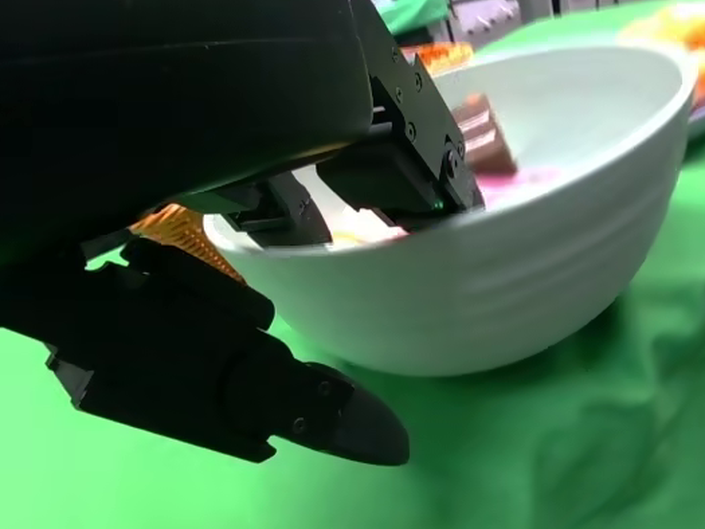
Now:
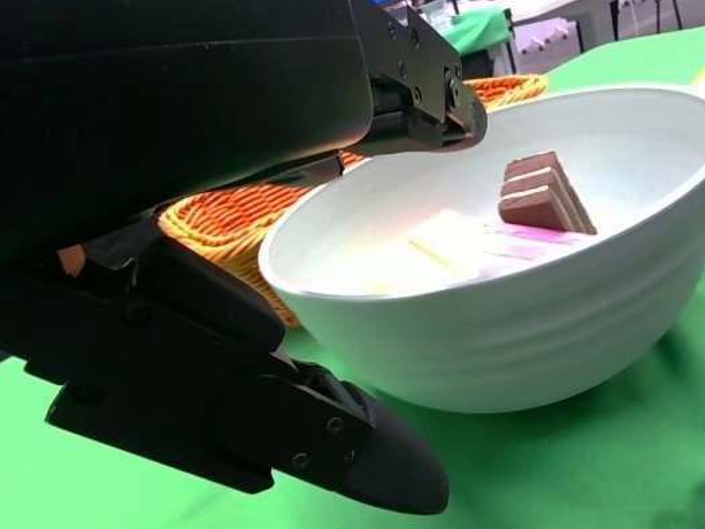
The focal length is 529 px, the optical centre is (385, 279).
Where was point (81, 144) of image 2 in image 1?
on the gripper
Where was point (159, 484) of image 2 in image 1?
[90, 449]
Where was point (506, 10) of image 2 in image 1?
out of view
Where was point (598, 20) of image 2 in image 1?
out of view
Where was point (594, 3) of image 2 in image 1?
out of view
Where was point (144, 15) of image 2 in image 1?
on the gripper
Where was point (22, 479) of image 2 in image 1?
out of view
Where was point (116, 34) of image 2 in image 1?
on the gripper
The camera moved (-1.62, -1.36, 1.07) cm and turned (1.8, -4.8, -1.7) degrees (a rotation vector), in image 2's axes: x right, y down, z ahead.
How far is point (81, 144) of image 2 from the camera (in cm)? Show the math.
Match in image 1: it moves with the camera, so can't triangulate
Depth ≈ 6.5 cm
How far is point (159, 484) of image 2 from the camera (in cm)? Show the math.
Match in image 1: (90, 449)
Lens distortion: small
With the camera's turn undone = (90, 449) rotated by (-1.8, 4.8, 1.7) degrees = (138, 452)
Parallax in y = 452 - 484 = -32 px
Pixels from centre = 452 - 279 = 173 px
Depth = (focal length · move down - pixels from centre · move ahead) / parallax = (529 · (-1.36) - 173 · 1.07) / (-32) = (-719.44 - 185.11) / (-32) = -904.55 / (-32) = 28.3 cm
